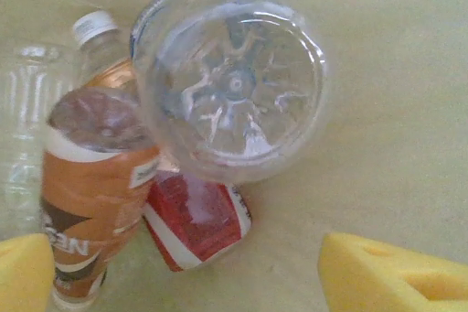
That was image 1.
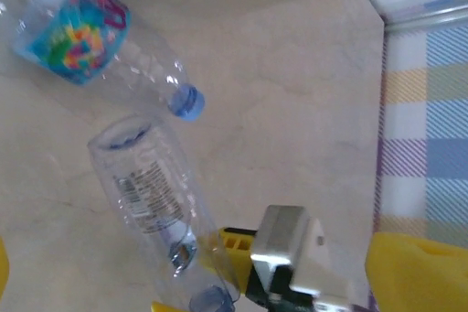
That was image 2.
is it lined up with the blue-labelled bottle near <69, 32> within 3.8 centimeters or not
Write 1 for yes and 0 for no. 0
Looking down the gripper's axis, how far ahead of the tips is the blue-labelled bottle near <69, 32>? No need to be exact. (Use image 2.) Estimated 15 centimeters.
